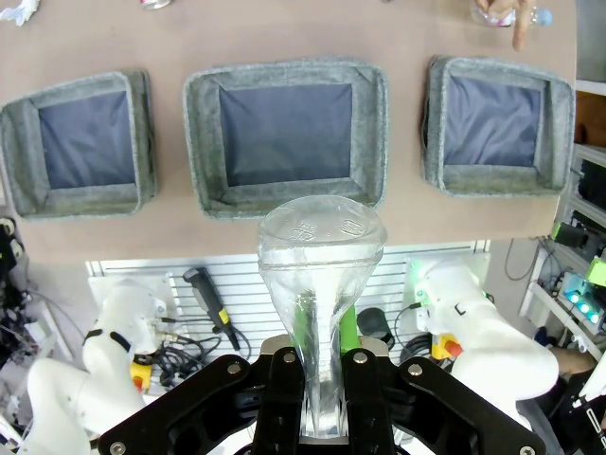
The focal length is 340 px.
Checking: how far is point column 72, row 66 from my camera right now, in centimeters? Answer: 44.8cm.
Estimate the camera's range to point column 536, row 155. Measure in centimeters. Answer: 56.1cm.
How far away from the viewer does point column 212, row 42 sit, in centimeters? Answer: 46.4cm.
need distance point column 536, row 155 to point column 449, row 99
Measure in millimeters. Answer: 228mm.
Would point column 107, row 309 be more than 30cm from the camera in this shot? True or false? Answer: True.
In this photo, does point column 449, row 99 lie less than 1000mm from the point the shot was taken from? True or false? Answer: True.
